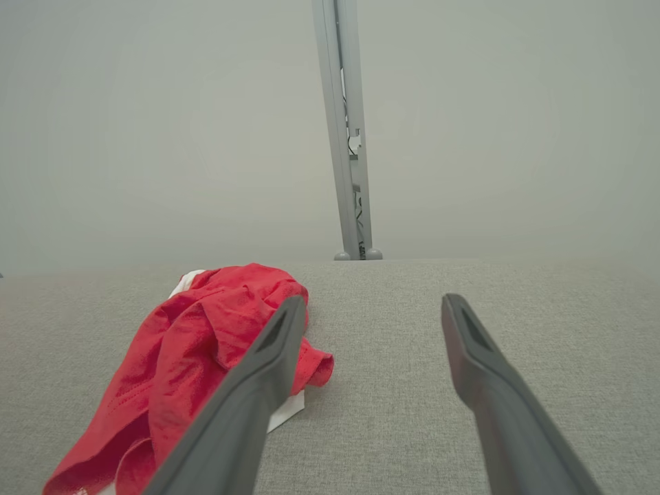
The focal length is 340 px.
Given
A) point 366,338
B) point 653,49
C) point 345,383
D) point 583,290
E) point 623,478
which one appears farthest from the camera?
point 653,49

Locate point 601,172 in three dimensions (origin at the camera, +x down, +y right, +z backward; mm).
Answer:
(-152, 537, -620)

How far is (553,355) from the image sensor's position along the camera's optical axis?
263 mm

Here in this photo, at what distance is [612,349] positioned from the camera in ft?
0.854

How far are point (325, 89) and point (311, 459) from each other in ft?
2.039

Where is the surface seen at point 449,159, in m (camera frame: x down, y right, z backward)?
(-0.176, 0.241, -0.672)

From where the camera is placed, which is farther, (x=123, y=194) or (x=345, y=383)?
(x=123, y=194)

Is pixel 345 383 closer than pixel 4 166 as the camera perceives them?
Yes

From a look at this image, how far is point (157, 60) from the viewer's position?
2.248 ft

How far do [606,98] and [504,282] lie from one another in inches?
18.34

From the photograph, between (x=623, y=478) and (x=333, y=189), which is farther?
(x=333, y=189)

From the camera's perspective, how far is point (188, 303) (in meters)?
0.261

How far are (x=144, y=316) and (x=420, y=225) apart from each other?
1.817ft

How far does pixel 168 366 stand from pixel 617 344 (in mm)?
359

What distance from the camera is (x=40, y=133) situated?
0.784 metres

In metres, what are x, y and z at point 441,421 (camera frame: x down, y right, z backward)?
(0.122, 0.077, -0.220)

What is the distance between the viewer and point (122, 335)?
0.363 m

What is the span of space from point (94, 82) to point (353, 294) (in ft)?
2.282

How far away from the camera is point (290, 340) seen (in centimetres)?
8.7

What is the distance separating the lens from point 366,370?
0.890 feet

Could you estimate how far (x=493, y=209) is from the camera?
2.285 feet

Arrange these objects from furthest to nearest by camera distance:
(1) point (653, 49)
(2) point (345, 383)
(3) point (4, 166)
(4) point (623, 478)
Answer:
(3) point (4, 166)
(1) point (653, 49)
(2) point (345, 383)
(4) point (623, 478)

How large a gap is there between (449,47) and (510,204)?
1.057 ft
